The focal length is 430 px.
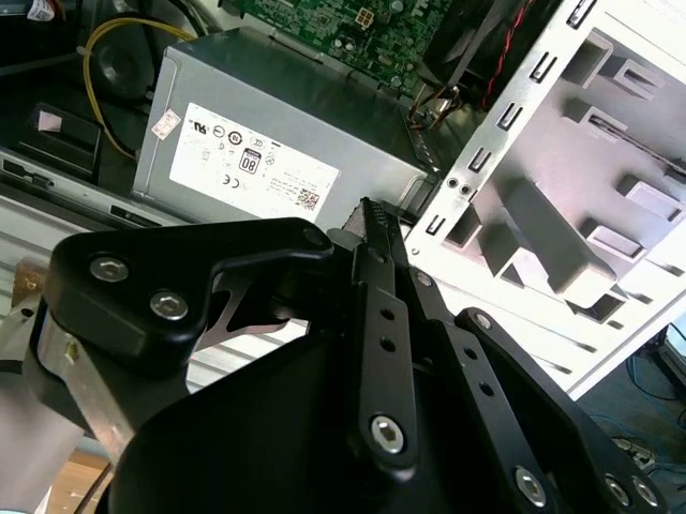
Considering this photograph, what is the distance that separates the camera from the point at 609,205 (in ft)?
1.227

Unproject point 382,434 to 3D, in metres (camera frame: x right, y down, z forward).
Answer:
(0.006, 0.028, 0.065)

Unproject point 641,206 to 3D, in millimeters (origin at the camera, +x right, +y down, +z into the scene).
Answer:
(265, -42, 371)

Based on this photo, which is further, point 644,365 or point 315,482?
point 644,365

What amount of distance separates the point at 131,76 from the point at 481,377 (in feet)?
1.169

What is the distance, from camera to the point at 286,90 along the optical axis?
8.38 inches

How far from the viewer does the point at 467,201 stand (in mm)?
202

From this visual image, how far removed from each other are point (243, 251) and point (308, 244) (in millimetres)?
21

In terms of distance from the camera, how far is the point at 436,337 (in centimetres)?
10.0

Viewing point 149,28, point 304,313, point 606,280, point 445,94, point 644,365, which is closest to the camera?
point 304,313

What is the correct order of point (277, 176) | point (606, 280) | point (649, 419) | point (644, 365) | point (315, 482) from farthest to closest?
point (649, 419)
point (644, 365)
point (606, 280)
point (277, 176)
point (315, 482)

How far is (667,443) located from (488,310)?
199.6 centimetres

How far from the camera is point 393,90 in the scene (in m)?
0.329

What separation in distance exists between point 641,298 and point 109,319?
20.04 inches

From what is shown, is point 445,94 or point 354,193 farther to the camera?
point 445,94

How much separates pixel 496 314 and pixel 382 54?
0.290 metres

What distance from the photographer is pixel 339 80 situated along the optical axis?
0.306m

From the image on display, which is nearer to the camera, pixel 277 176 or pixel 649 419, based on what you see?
pixel 277 176

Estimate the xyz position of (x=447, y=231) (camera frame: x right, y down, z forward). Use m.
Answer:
(0.053, -0.011, 0.212)

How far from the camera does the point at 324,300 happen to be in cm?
11.5

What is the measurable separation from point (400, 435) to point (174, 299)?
0.046m

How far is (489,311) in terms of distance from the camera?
1.483ft

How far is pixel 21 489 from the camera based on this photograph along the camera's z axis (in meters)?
0.355
